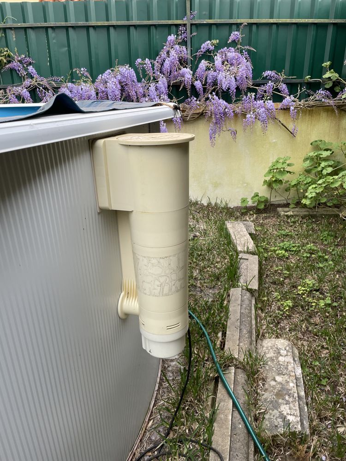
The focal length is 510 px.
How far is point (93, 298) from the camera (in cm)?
140.3
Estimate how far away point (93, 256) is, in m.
1.395
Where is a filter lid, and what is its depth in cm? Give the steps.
Location: (154, 138)
Edges: (112, 138), (193, 137)
Size in the image = √((193 - 112)² + (138 - 137)²) = 81 px
True size ≈ 21.2 cm
Distance from the camera = focal length × true size / size in the image = 510 × 21.2 / 81 = 133.5 cm
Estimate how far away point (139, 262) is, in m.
1.424
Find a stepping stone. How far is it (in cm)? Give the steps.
Location: (282, 388)
Edges: (276, 339), (291, 430)
Size in the image = √((291 - 276)² + (430 - 339)²) = 92 px
True size ≈ 36.5 cm
Distance from the camera = focal length × true size / size in the image = 510 × 36.5 / 92 = 202.3 cm
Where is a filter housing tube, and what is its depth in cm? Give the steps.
Location: (150, 231)
Edges: (139, 135), (164, 356)
Size in the image = √((164 - 139)² + (356 - 135)²) = 222 px
True size ≈ 60.2 cm
Distance from the camera = focal length × true size / size in the image = 510 × 60.2 / 222 = 138.3 cm
